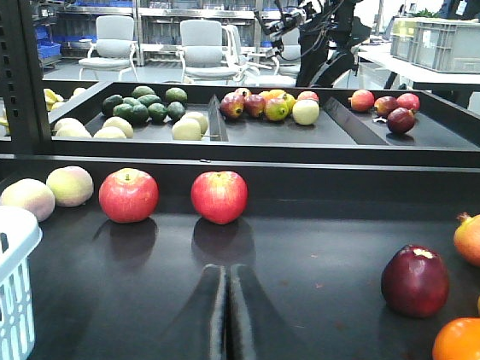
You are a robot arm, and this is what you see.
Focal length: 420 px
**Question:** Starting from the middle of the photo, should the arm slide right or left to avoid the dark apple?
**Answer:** Right

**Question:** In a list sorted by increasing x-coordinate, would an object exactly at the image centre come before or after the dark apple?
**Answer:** After

